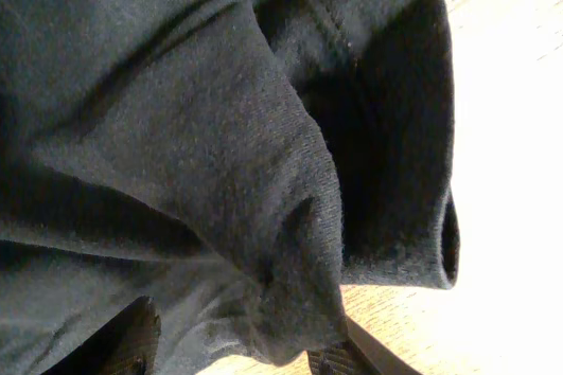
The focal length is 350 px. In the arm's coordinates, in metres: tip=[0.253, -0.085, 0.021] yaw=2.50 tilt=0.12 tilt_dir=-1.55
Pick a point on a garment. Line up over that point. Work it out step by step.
Garment: at (178, 152)
Spot straight below the gripper: (237, 258)
Offset right in the image ≈ -0.018 m
Offset up in the image ≈ 0.040 m
Image right, in the arm's axes = (cos(yaw), sin(yaw)) = (cos(2.50), sin(2.50)) = (-0.801, 0.598)
Image up, in the arm's axes = (-sin(yaw), cos(yaw)) = (-0.598, -0.801)
Move = offset right * image right + offset up * image up = -0.018 * (-0.801, 0.598) + 0.040 * (-0.598, -0.801) = (-0.010, -0.043) m
Goal = tip + move = (0.253, -0.085) + (-0.010, -0.043) = (0.243, -0.128) m
Length of the move = sqrt((-0.010)^2 + (-0.043)^2) = 0.044 m
Lined up before the move (within 0.02 m)? 0.044 >= 0.02, so no
